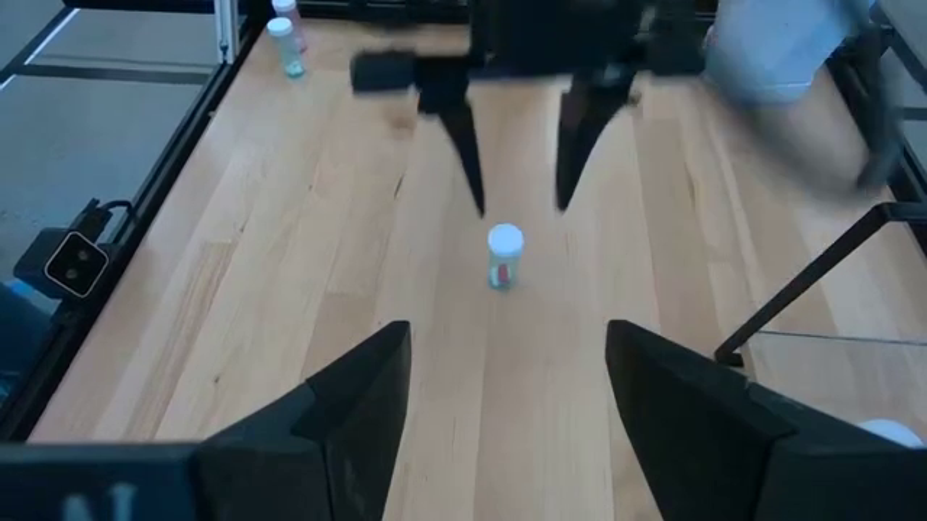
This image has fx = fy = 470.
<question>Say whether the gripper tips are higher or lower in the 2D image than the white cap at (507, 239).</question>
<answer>Lower.</answer>
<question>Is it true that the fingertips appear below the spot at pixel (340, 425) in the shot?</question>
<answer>No.</answer>
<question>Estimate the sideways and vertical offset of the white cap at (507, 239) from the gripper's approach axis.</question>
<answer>23 mm right and 58 mm down.</answer>
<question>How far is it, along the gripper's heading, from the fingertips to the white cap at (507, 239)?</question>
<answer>246 mm.</answer>
